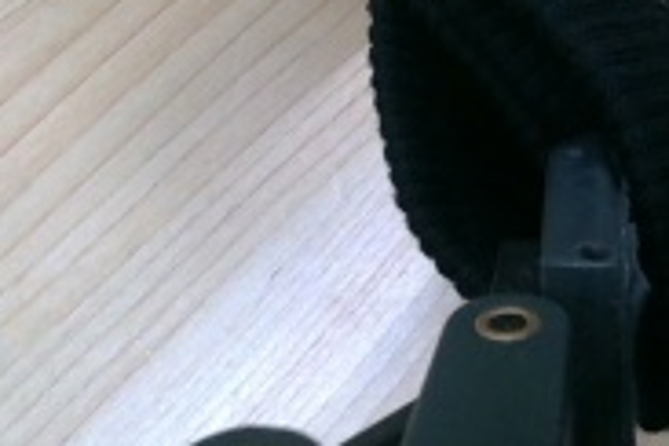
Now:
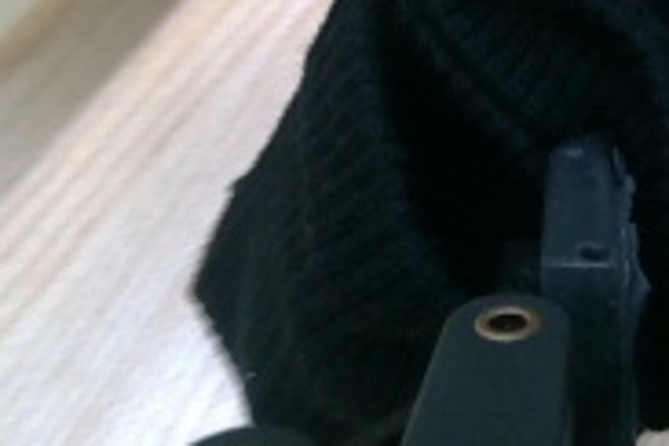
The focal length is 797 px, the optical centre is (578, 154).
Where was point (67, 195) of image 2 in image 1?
hidden
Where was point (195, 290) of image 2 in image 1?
hidden
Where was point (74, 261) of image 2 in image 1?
hidden
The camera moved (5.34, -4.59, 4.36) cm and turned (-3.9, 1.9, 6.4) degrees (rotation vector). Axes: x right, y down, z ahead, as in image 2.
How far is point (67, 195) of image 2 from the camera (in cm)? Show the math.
Same point in image 1: hidden, so can't triangulate
Depth by eye ≈ 16.6 cm
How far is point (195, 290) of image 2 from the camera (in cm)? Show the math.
Same point in image 1: hidden, so can't triangulate
Depth by eye ≈ 15.9 cm
